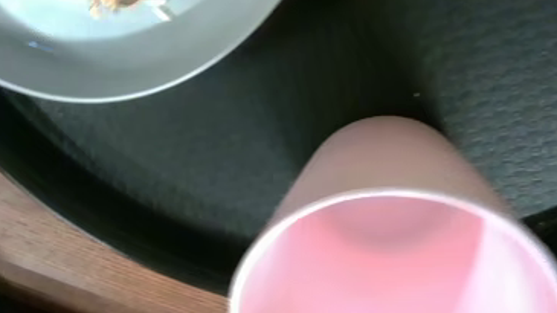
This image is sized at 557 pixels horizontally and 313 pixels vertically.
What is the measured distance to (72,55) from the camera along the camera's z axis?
0.613 feet

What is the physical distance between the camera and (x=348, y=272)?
177 millimetres

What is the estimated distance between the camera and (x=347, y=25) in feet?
0.571

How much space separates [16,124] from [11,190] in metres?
0.044

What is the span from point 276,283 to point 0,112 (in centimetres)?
14.0

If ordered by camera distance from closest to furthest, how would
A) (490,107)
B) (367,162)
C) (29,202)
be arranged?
1. (367,162)
2. (490,107)
3. (29,202)

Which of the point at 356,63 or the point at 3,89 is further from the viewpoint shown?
the point at 3,89

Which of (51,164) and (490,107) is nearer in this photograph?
(490,107)

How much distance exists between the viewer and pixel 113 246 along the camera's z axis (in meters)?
0.204

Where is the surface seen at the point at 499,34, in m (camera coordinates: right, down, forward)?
(0.071, -0.039, 0.167)

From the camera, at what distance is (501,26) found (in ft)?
0.546

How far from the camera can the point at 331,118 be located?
0.187 meters

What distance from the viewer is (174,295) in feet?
0.783

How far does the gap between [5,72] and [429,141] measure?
15.1 centimetres

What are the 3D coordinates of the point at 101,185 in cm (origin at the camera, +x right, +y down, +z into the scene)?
(-7.8, 1.3, 21.4)

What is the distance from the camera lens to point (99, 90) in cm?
17.8

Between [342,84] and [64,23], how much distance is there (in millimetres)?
106

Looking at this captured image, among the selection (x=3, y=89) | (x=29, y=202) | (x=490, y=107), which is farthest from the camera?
(x=29, y=202)

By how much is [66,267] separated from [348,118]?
16.3 cm

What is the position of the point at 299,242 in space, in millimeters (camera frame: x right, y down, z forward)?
(7, 29, 165)

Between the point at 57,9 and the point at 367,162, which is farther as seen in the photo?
the point at 57,9

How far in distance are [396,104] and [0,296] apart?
231 millimetres

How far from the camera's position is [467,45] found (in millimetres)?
170
